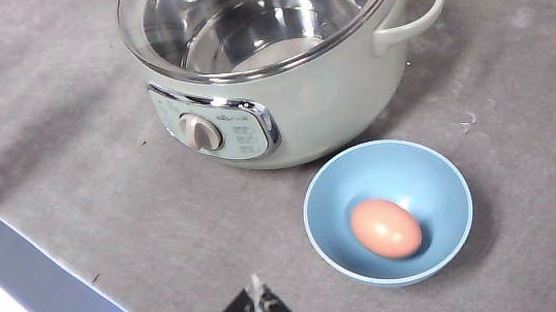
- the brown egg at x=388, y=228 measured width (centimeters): 4
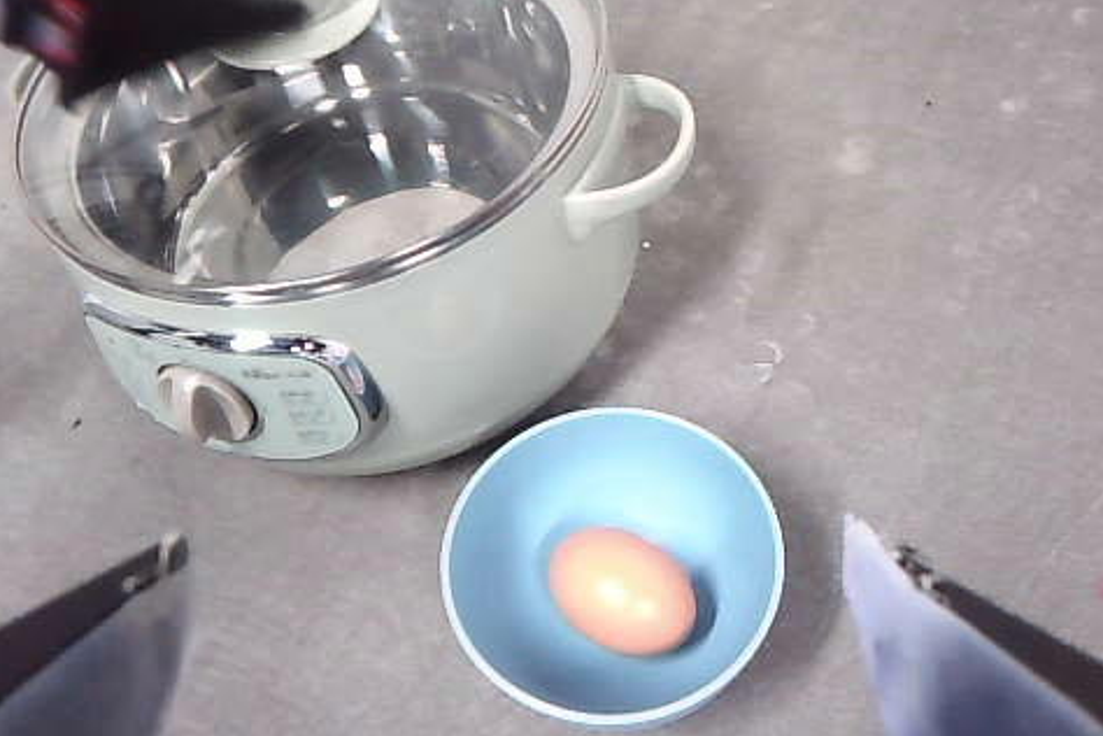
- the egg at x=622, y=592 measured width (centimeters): 6
